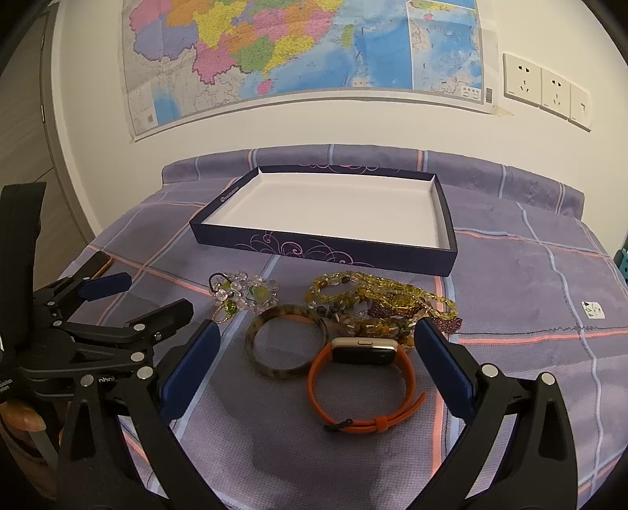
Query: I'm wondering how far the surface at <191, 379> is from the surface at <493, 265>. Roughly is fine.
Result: 11 inches
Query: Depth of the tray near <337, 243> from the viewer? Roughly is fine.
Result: 9 inches
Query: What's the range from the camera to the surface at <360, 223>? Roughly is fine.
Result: 11 inches
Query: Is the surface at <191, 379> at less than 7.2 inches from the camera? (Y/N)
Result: Y
